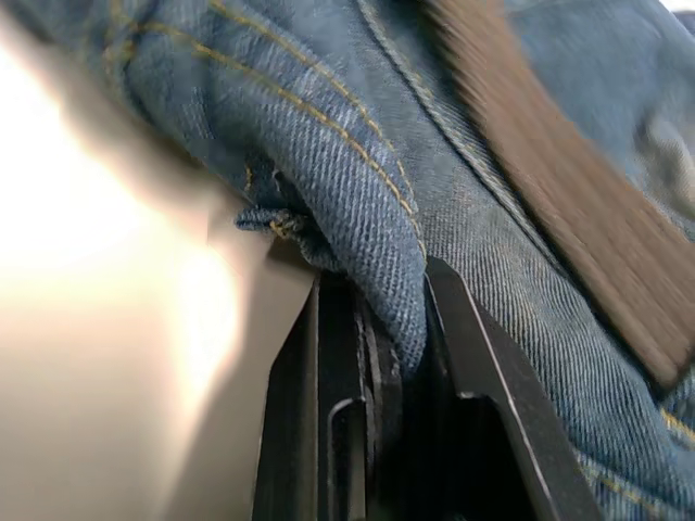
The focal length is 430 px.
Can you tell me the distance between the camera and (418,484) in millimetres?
62

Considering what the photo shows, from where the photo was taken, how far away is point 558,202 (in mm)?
113

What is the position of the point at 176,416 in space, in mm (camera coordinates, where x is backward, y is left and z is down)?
(-79, 32, 30)

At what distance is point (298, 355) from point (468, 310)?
0.089 feet

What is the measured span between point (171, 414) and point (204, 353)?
1.3 centimetres

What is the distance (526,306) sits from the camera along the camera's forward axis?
91 mm

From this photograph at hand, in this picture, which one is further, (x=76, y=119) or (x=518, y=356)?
(x=76, y=119)

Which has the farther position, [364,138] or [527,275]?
[527,275]

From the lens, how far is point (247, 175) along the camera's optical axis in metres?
0.08

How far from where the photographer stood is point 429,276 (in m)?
0.07

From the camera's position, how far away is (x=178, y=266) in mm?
91

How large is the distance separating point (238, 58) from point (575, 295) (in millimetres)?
89

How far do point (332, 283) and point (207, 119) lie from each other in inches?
1.42

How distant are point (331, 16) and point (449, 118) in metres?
0.04

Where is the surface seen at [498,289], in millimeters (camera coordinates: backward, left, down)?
(-91, -32, 7)

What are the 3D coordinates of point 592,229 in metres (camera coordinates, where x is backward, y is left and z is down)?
(-0.113, -0.064, -0.007)

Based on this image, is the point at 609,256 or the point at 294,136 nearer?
the point at 294,136

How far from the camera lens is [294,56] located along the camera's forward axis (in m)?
0.07

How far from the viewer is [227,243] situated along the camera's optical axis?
96 mm

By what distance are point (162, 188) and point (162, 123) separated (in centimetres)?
2.0

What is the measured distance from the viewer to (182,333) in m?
0.09
